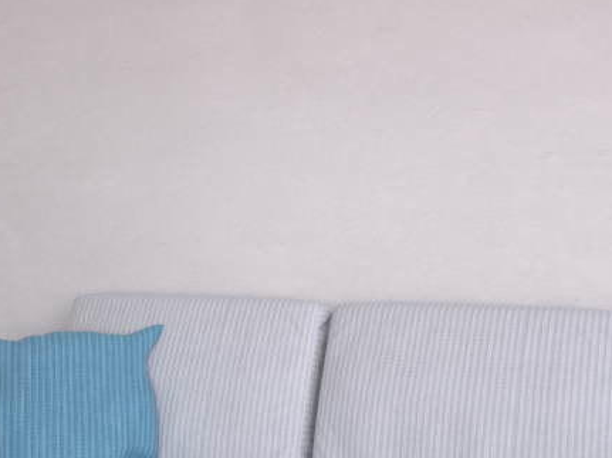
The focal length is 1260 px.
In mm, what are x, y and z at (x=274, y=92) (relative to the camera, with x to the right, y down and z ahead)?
(-73, -318, 2925)

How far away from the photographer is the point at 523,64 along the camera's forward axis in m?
2.66

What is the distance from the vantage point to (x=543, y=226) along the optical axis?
267cm

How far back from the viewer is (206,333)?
2787 mm

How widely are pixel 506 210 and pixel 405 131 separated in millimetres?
288

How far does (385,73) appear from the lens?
280 centimetres

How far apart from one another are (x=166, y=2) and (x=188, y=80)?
0.66ft

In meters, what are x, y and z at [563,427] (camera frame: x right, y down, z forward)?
(0.48, 0.37, 2.39)

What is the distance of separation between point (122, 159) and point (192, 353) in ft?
1.96

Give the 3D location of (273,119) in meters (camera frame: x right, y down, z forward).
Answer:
(-0.08, -0.26, 2.93)

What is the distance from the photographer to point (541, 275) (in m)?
2.68

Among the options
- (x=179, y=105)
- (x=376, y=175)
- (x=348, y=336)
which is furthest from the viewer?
(x=179, y=105)

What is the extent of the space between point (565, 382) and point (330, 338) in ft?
1.71

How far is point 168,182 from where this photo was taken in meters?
3.07

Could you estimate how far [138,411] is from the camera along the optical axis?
107 inches

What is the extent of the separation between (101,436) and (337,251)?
2.18ft

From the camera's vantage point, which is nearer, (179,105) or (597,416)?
(597,416)

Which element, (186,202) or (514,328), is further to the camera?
(186,202)

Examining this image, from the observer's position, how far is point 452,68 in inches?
107

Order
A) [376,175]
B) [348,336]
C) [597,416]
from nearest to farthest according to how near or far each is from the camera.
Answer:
[597,416], [348,336], [376,175]

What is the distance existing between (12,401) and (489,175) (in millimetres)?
1106

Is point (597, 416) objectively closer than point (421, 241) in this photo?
Yes

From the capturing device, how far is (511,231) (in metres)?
2.70
